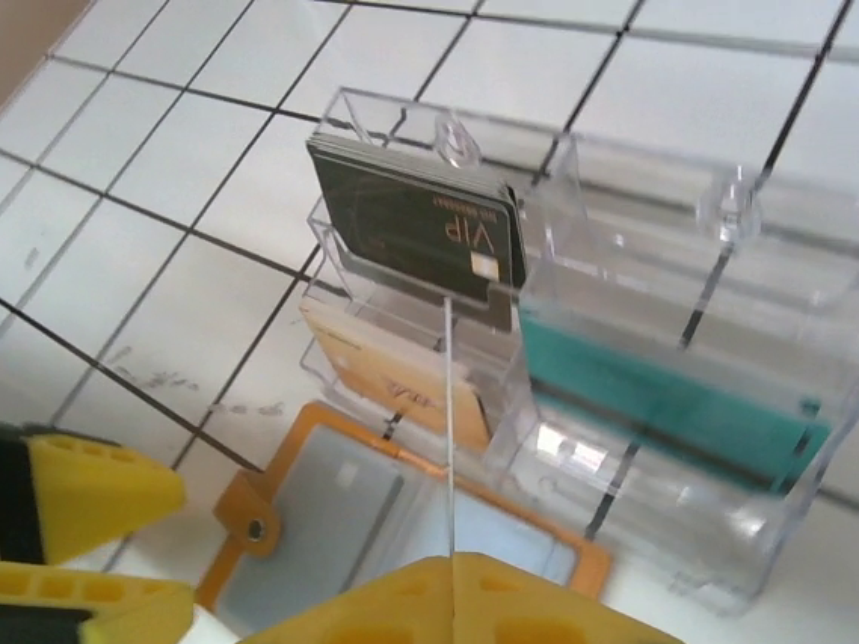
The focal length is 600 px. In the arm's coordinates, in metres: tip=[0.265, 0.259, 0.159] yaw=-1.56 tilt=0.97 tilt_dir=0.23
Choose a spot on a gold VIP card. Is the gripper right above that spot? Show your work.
Gold VIP card: pixel (382, 365)
Going straight down, the gripper lands at: (576, 634)
Gap right in the image ≈ -0.058 m
Gap up in the image ≈ 0.098 m
Image right, in the arm's axes = (cos(yaw), sin(yaw)) = (cos(-1.56), sin(-1.56)) = (0.011, -1.000)
Image up, in the arm's axes = (-sin(yaw), cos(yaw)) = (1.000, 0.011)
Move = gap right * image right + gap up * image up = -0.058 * (0.011, -1.000) + 0.098 * (1.000, 0.011) = (0.097, 0.059) m
Target = tip + move = (0.265, 0.259) + (0.097, 0.059) = (0.362, 0.318) m
Distance to move = sqrt(0.097^2 + 0.059^2) = 0.114 m
Lined up (within 0.02 m)? 0.114 >= 0.02, so no
